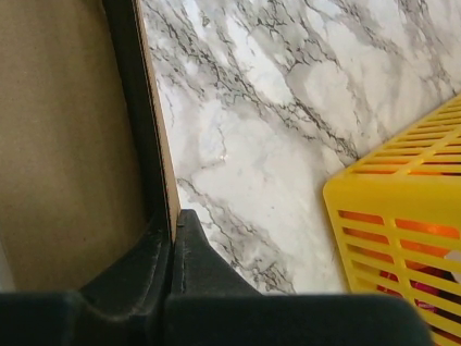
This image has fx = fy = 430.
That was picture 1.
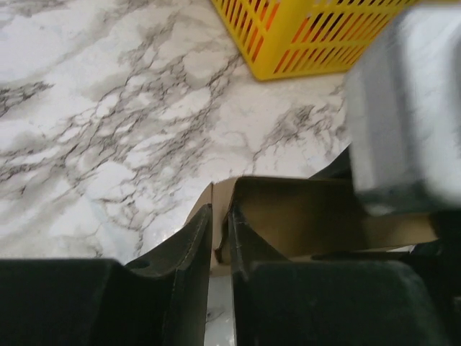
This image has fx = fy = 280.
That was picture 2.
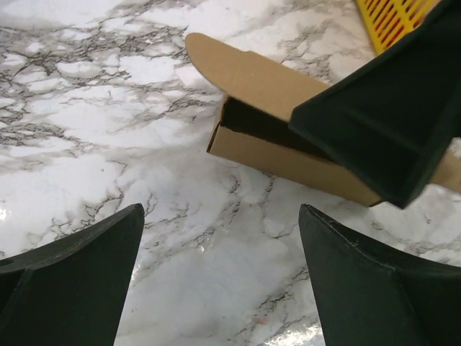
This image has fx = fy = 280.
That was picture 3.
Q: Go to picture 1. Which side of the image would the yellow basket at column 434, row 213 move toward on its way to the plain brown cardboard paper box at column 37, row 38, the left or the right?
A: left
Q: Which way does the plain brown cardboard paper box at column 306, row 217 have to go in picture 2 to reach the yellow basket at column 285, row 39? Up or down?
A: up
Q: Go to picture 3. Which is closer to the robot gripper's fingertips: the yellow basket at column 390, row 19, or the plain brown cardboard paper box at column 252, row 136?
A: the plain brown cardboard paper box
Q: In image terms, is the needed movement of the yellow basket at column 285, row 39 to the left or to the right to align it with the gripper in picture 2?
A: left
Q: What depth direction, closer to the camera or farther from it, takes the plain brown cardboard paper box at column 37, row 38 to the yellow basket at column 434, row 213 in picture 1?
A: farther
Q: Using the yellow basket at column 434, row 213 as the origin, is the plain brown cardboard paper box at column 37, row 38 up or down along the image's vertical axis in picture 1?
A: up
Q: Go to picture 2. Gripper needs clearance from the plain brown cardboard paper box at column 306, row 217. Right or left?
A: left
